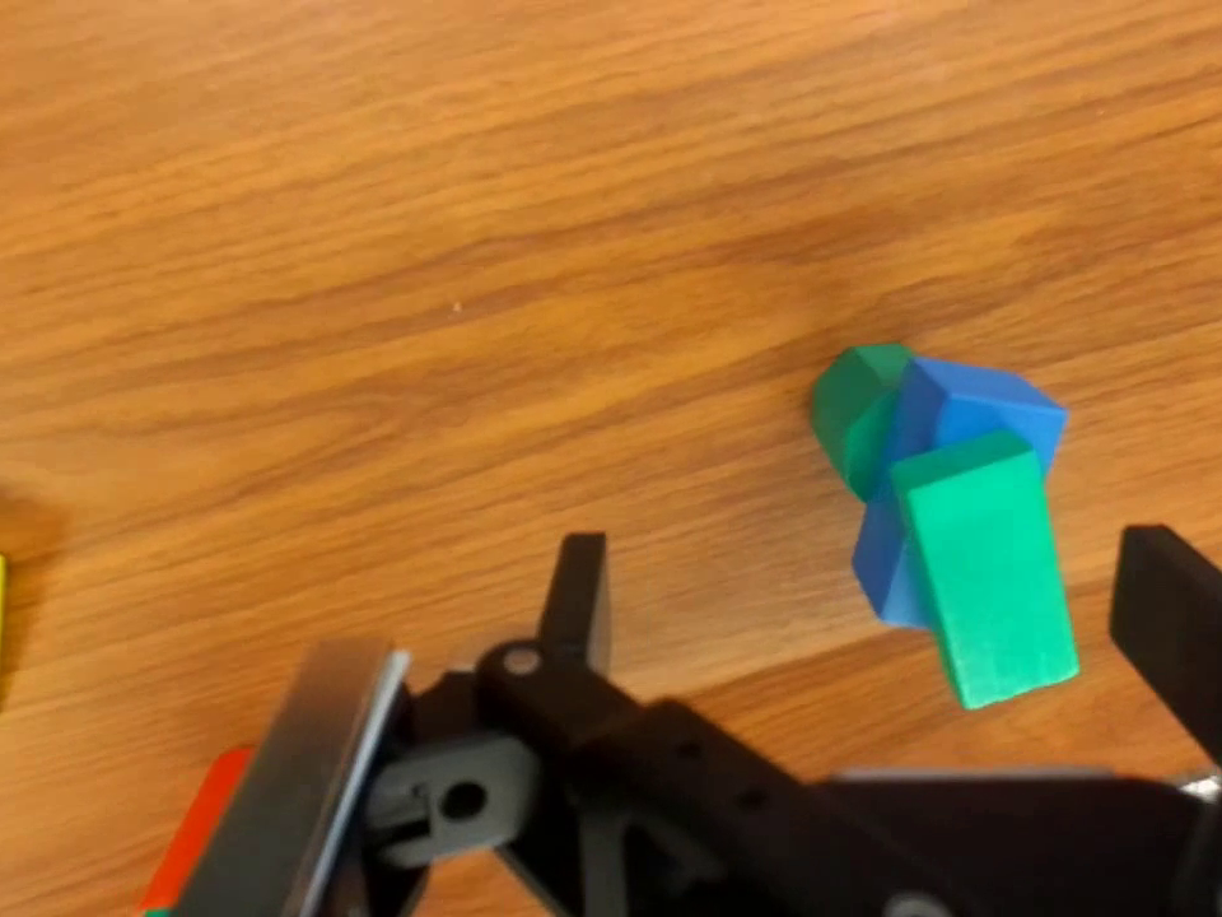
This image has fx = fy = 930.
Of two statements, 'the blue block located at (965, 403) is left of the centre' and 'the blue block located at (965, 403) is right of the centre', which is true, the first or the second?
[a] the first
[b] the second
b
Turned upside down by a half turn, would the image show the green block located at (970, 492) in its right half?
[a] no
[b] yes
a
